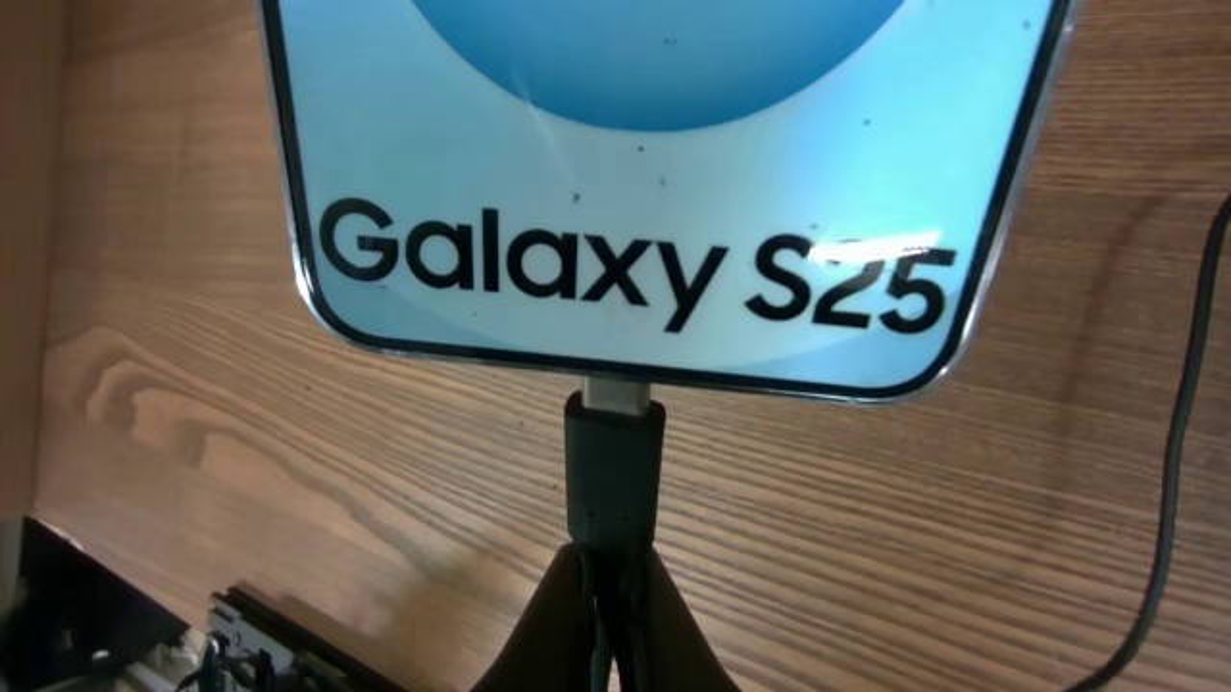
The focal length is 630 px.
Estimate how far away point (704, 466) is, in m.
0.319
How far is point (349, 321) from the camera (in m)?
0.068
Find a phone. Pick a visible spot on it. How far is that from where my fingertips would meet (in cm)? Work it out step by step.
Where the fingertips would meet: at (608, 573), depth ≈ 9.5 cm
Phone: at (660, 191), depth ≈ 5.9 cm
Forward = object depth - fingertip depth = 5.9 - 9.5 = -3.6 cm
Right of the fingertips ≈ 0.5 cm
Down from the fingertips ≈ -4.9 cm
Total distance = sqrt(forward^2 + right^2 + down^2) = sqrt((-3.6)^2 + 0.5^2 + (-4.9)^2) = 6.1 cm
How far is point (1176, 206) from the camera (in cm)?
23.1
